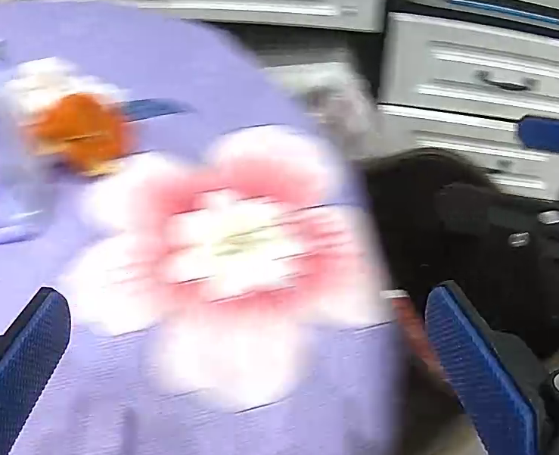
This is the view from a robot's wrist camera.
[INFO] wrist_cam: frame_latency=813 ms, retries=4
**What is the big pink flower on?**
The big pink flower is on the purple cloth.

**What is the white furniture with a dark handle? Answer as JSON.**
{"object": "drawers"}

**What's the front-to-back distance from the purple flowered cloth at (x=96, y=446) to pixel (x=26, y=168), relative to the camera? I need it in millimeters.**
Roughly 60 mm.

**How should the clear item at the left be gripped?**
Gently, without squeezing hard

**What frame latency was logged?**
813 ms

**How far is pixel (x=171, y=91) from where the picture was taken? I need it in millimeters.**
Roughly 307 mm.

